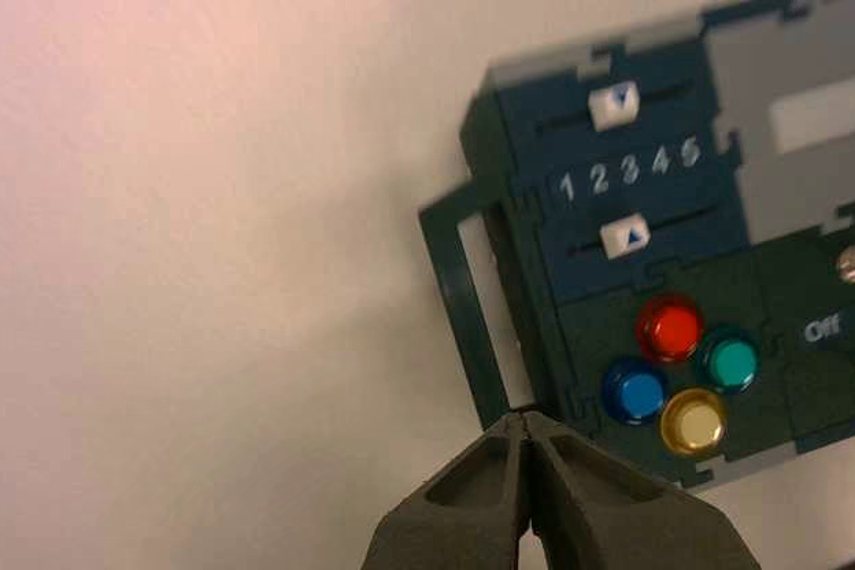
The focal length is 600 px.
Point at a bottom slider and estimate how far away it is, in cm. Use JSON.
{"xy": [624, 236], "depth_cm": 25.3}
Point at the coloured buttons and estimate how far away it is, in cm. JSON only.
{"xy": [666, 330], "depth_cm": 26.7}
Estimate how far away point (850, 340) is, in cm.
29.0
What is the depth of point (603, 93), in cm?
24.7
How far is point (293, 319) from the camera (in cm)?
33.8
